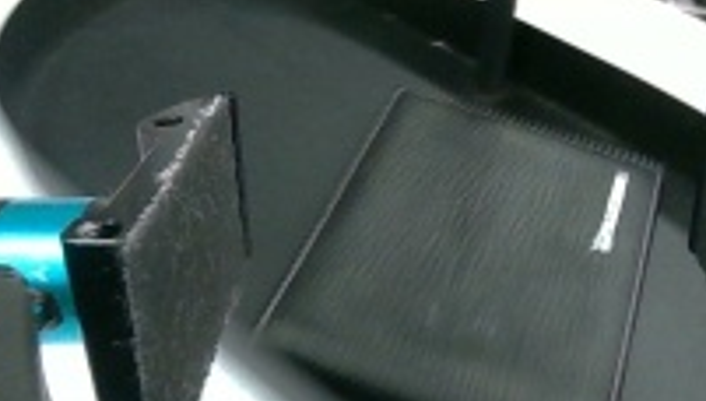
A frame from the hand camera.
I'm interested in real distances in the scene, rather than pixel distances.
* **spatial distance the spot at pixel <159, 392> to the spot at pixel <581, 307>:** 15.3 centimetres
* **measured depth of the spot at pixel <567, 160>:** 24.7 centimetres
* **viewer distance to the spot at pixel <159, 392>:** 8.6 centimetres
* **the spot at pixel <1, 265> depth:** 8.3 centimetres
* **nearest pick (the spot at pixel <609, 51>, the spot at pixel <581, 307>):** the spot at pixel <581, 307>
* **the spot at pixel <107, 188> distance to camera:** 25.6 centimetres
* **the spot at pixel <567, 160> to the spot at pixel <609, 51> dist:** 11.3 centimetres
* **camera-to-spot at pixel <633, 240> distance:** 22.5 centimetres
